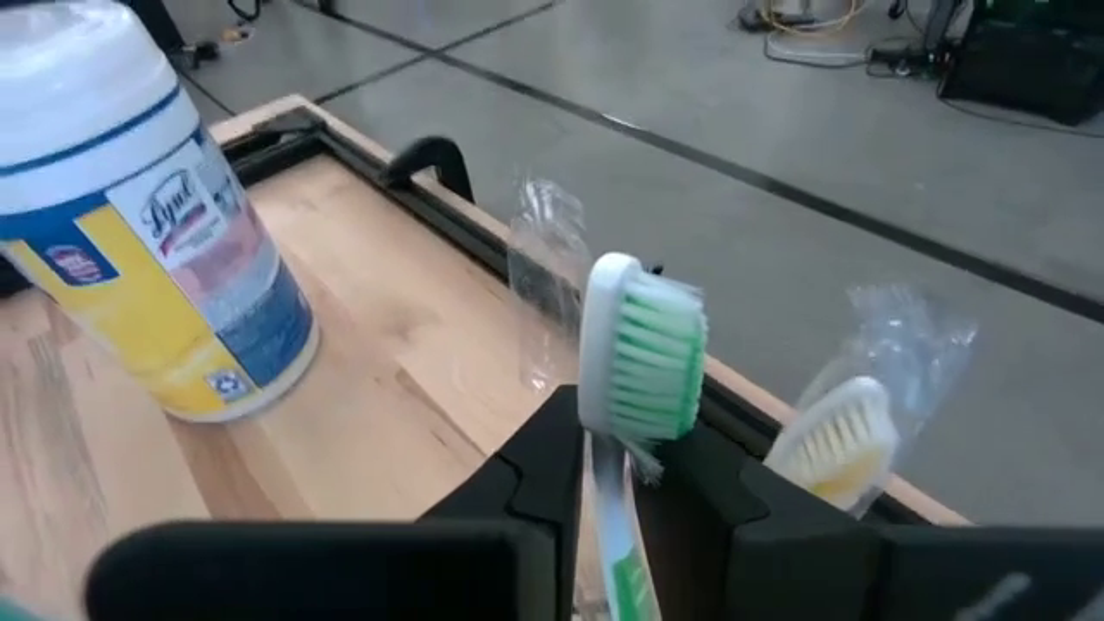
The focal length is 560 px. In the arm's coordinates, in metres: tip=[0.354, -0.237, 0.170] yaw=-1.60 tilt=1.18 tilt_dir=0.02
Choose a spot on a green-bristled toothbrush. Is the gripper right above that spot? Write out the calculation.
Green-bristled toothbrush: at (642, 370)
Where the gripper would land: (606, 407)
Error right in the picture ≈ 0.005 m
Error up in the picture ≈ -0.011 m, after correcting for the viewing angle (in raw pixels, the point is above the landing spot)
Picture right, in the arm's axes = (cos(yaw), sin(yaw)) = (cos(-1.60), sin(-1.60)) = (-0.029, -1.000)
Picture up, in the arm's axes = (-sin(yaw), cos(yaw)) = (1.000, -0.029)
Move = error right × picture right + error up × picture up = 0.005 × (-0.029, -1.000) + (-0.011) × (1.000, -0.029) = (-0.011, -0.005) m
Goal = tip + move = (0.354, -0.237) + (-0.011, -0.005) = (0.343, -0.242) m
Distance to move = √((-0.011)² + (-0.005)²) = 0.012 m
Lined up (within 0.02 m)? 0.012 < 0.02, so yes
